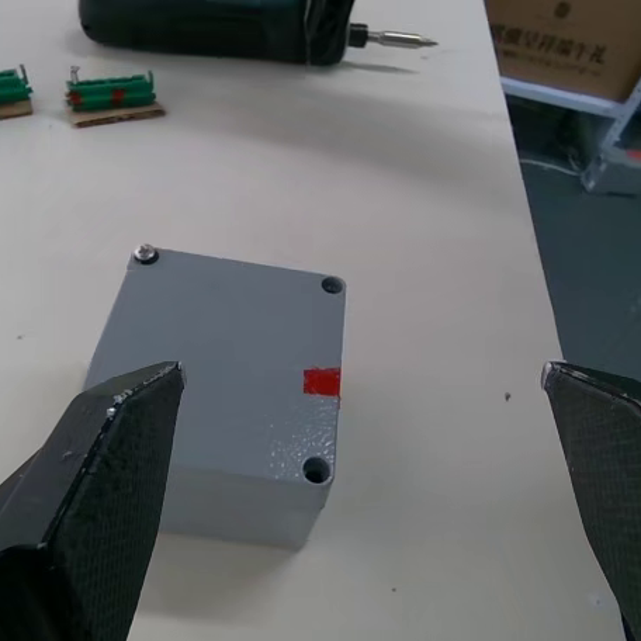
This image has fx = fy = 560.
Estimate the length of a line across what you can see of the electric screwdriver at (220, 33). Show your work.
Real size ≈ 22.0 cm
Endpoints: (86, 33), (408, 33)
Size in the image = 408 - 86 = 322 px
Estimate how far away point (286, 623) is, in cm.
16.8
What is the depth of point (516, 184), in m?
0.324
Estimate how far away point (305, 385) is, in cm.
16.0
